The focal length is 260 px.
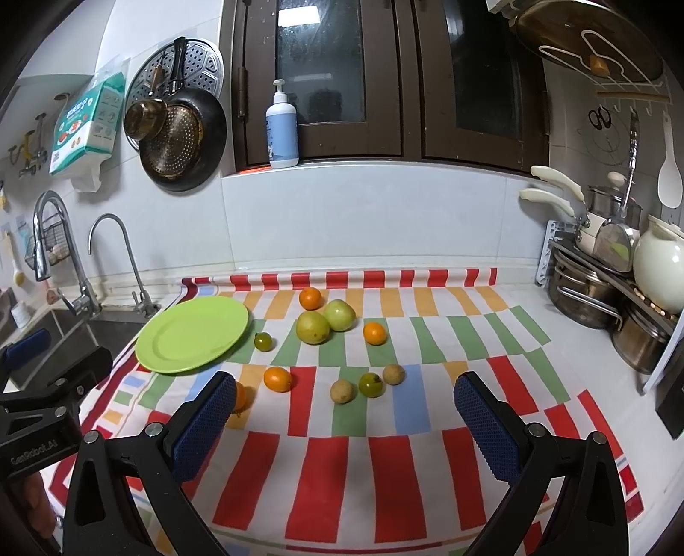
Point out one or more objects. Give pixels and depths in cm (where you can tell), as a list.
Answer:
- white kettle (658, 265)
- empty green plate (192, 335): 40.0 cm

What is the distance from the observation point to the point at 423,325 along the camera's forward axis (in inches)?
16.56

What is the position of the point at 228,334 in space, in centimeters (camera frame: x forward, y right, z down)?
(39.3, -18.8, 6.5)

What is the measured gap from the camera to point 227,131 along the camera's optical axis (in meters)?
0.402

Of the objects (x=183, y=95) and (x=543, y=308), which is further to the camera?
(x=543, y=308)

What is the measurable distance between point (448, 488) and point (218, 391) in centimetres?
22.5

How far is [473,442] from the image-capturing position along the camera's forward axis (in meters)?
0.225

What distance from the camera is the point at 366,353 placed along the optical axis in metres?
0.367

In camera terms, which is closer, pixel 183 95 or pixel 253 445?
pixel 253 445

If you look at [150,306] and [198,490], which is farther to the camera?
[150,306]

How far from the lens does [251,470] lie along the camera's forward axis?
8.19 inches

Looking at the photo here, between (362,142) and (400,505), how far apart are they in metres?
0.591

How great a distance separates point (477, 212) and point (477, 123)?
0.217 m

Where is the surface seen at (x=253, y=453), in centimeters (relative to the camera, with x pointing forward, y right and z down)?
(22.6, -9.5, 16.5)

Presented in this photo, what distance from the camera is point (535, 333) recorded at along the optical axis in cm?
35.5

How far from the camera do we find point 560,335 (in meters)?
0.361

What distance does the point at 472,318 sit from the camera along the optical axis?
42.9 cm

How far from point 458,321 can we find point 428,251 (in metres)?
0.173
